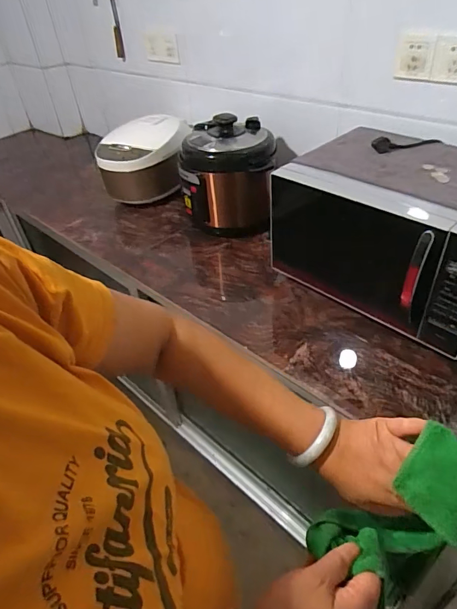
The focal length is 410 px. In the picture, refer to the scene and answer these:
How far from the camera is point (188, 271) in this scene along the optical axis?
1086 mm

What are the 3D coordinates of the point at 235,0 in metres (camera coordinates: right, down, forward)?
(0.023, -0.933, 1.263)

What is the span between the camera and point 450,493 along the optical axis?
1.225 ft

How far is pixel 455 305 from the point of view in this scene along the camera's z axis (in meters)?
0.686

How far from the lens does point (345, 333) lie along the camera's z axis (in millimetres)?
857

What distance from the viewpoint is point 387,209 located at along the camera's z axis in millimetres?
692

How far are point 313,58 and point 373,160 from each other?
0.741 metres

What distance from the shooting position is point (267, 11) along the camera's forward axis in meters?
1.254

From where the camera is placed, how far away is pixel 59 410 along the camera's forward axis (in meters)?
0.266

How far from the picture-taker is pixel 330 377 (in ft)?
2.551

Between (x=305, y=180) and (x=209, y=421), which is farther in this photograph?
(x=209, y=421)

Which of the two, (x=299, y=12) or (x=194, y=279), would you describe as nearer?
(x=194, y=279)

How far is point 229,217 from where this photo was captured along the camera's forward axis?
113.3 cm

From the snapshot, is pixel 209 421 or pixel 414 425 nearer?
pixel 414 425

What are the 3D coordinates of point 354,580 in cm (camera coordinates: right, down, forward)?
(10.8, 23.6, 35.2)

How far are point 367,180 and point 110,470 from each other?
2.279ft

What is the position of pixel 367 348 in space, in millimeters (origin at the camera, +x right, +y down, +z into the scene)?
(276, 87, 819)

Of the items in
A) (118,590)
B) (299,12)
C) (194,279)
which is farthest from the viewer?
(299,12)

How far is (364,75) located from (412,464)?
1.326 meters

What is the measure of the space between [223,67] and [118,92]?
446 mm

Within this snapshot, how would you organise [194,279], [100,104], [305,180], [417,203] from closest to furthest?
[417,203] < [305,180] < [194,279] < [100,104]

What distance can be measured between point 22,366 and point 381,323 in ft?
2.425

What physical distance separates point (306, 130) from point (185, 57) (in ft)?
2.423
